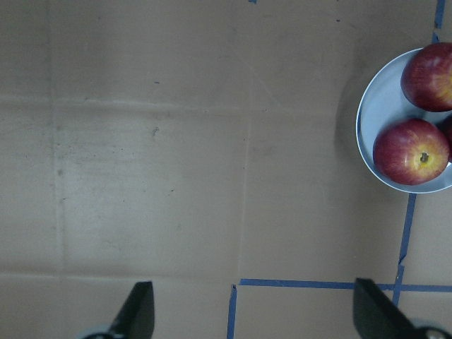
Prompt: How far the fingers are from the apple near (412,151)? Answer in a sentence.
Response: The straight-line distance between the gripper tips and the apple near (412,151) is 0.292 m.

